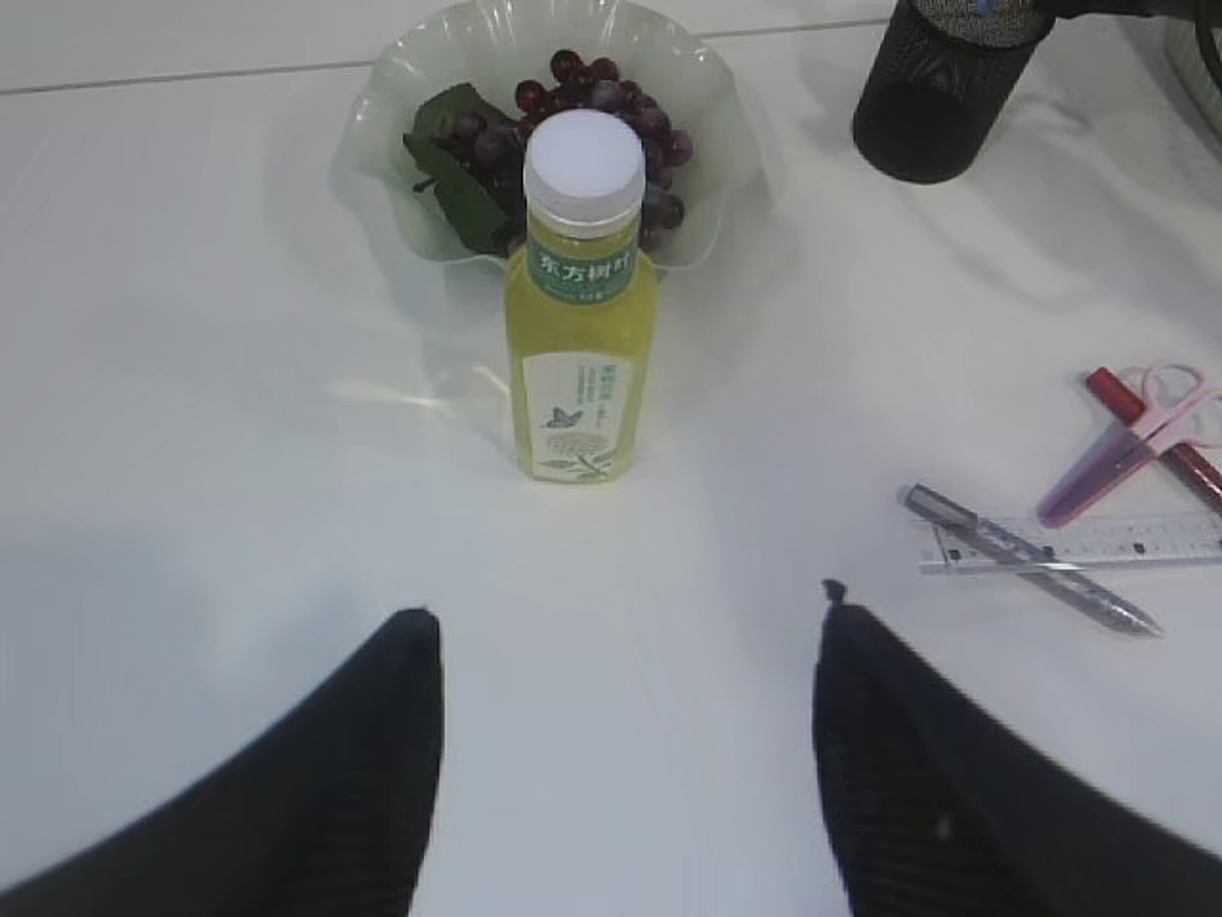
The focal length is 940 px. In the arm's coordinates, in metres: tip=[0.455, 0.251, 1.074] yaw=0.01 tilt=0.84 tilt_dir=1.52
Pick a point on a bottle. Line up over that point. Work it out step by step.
Bottle: pixel (577, 308)
Spot straight below the gripper: (561, 838)
Offset right in the picture: about -0.005 m
Offset up in the picture: about 0.171 m
Picture right, in the arm's axes = (cos(yaw), sin(yaw)) = (cos(0.01), sin(0.01)) = (1.000, 0.010)
Picture up, in the arm's axes = (-sin(yaw), cos(yaw)) = (-0.010, 1.000)
Move = offset right * picture right + offset up * picture up = -0.005 * (1.000, 0.010) + 0.171 * (-0.010, 1.000) = (-0.007, 0.171) m
Target = tip + move = (0.455, 0.251) + (-0.007, 0.171) = (0.448, 0.422) m
Length of the move = sqrt((-0.007)^2 + 0.171^2) = 0.171 m
Lined up to begin with (within 0.02 m)? 0.171 >= 0.02, so no
